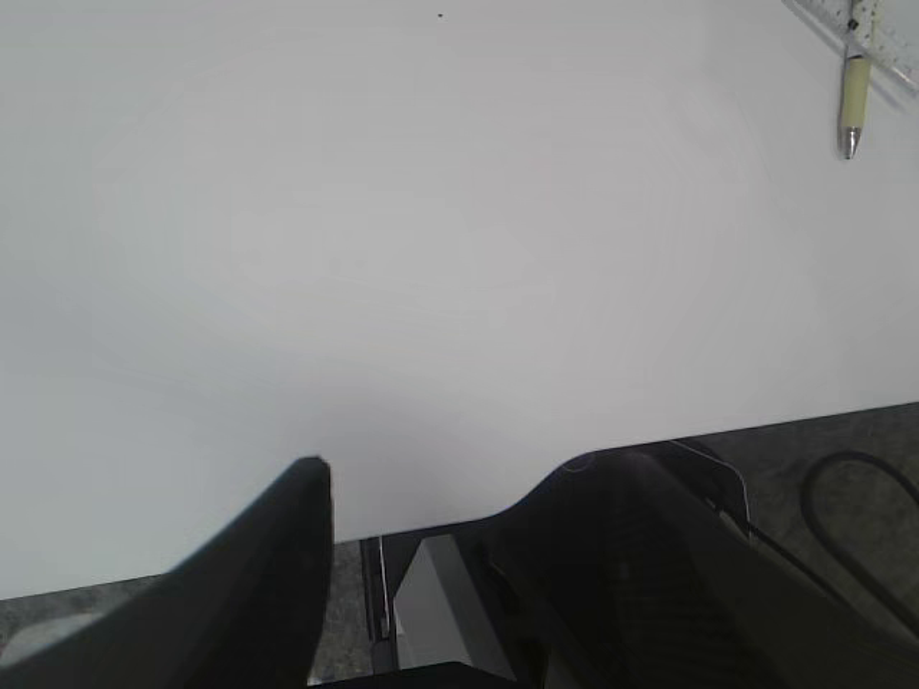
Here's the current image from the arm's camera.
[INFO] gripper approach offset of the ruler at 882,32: 313 mm
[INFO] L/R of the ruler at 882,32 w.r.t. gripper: Right
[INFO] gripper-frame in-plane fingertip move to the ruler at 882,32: 222 mm right / 80 mm up
